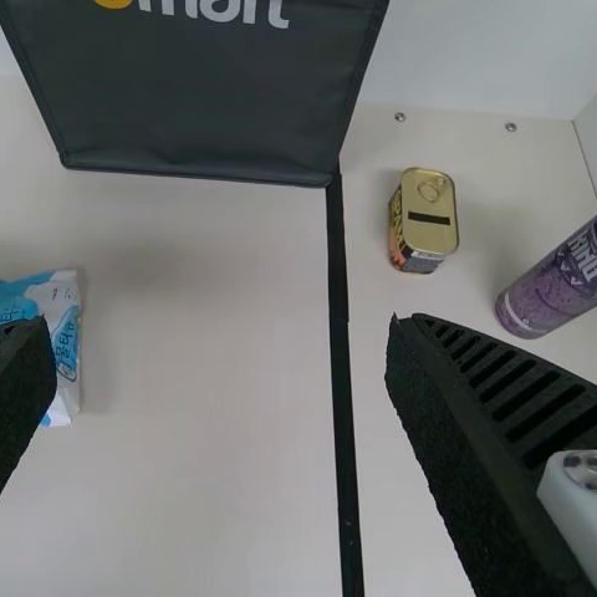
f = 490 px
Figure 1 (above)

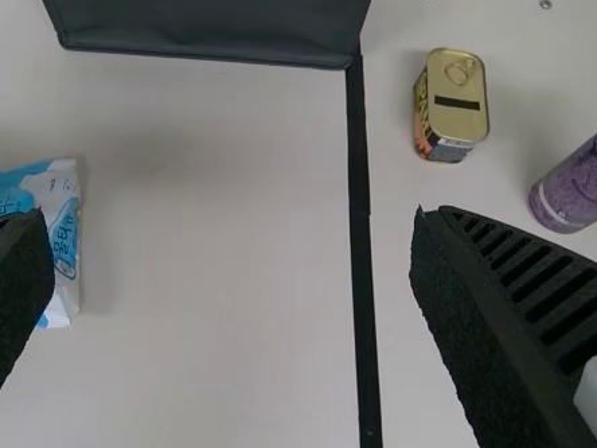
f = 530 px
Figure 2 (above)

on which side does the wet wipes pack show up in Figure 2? left
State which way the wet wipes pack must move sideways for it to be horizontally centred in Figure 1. right
